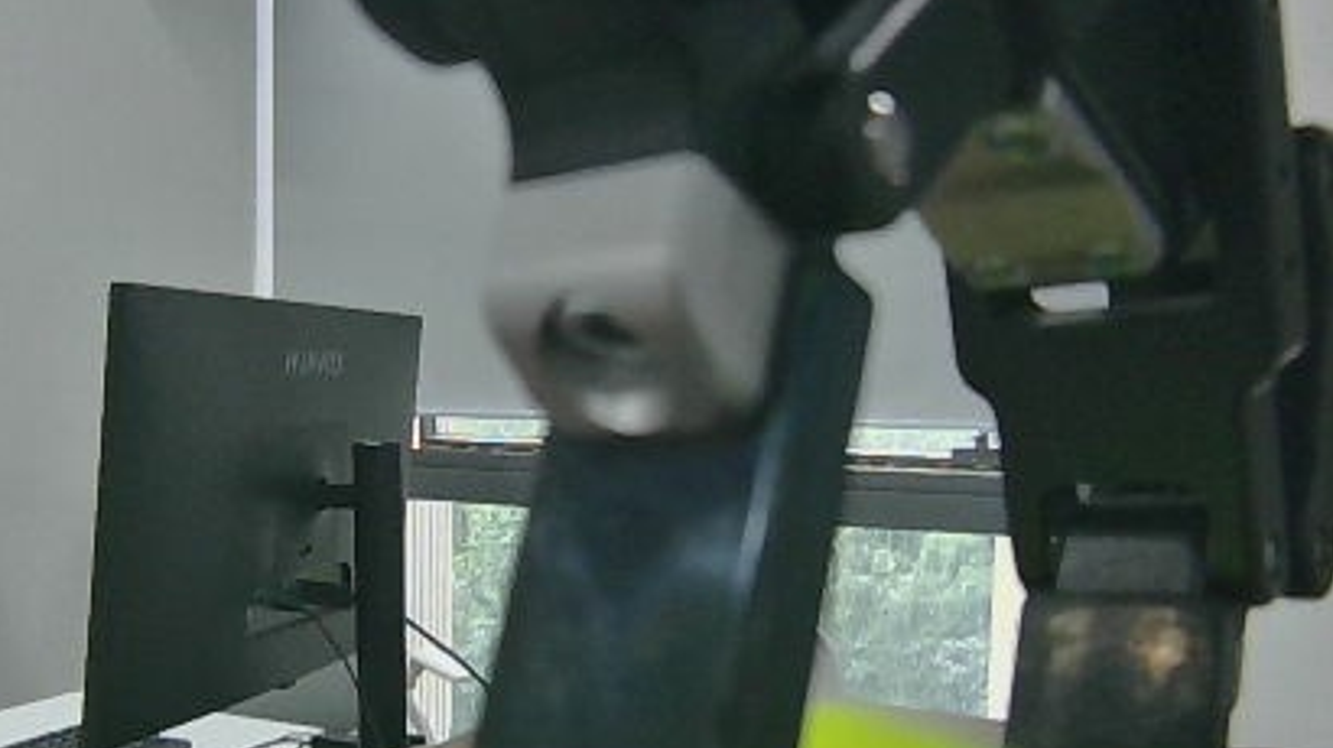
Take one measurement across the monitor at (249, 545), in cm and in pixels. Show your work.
Physical size: about 30.6 cm
Opposite edges: (244, 699), (258, 299)
Size in pixels = sqrt((258 - 244)^2 + (699 - 299)^2) = 400 px
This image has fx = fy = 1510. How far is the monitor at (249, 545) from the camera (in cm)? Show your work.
Distance = focal length * physical size / size in pixels = 1510 * 30.6 / 400 = 115.5 cm
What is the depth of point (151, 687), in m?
1.04
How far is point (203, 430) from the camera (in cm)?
107.3
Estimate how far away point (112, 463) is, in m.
0.97
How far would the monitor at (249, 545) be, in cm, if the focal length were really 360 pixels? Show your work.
Distance = focal length * physical size / size in pixels = 360 * 30.6 / 400 = 27.5 cm
